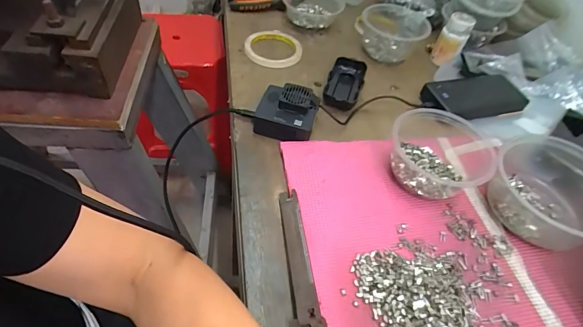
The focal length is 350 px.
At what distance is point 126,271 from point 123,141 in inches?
12.81

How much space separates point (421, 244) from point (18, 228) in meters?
0.358

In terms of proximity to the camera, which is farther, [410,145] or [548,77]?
[548,77]

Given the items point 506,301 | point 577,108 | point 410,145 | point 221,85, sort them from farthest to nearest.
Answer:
point 221,85 > point 577,108 > point 410,145 > point 506,301

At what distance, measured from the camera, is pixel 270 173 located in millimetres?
434

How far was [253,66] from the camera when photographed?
0.566m

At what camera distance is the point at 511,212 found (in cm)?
40.0

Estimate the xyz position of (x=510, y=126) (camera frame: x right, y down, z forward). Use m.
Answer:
(0.328, -0.057, 0.543)

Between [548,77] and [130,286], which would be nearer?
[130,286]

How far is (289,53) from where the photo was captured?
1.909 ft

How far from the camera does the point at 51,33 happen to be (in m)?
0.460

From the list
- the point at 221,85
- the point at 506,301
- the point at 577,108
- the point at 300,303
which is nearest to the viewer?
the point at 300,303

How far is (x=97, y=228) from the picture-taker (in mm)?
233

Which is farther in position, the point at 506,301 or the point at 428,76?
the point at 428,76

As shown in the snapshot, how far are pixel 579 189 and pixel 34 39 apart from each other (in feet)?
2.428

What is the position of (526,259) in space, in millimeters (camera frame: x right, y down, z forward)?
(254, 104, 392)

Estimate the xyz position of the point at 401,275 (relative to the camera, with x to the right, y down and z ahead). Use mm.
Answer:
(109, 111, 356)

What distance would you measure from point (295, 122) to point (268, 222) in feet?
0.440

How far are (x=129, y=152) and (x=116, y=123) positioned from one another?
0.235 ft

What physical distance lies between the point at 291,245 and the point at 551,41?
23.82 inches

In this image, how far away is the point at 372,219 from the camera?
402 millimetres

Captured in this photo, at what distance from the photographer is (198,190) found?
1157 mm

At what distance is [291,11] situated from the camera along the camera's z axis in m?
0.658
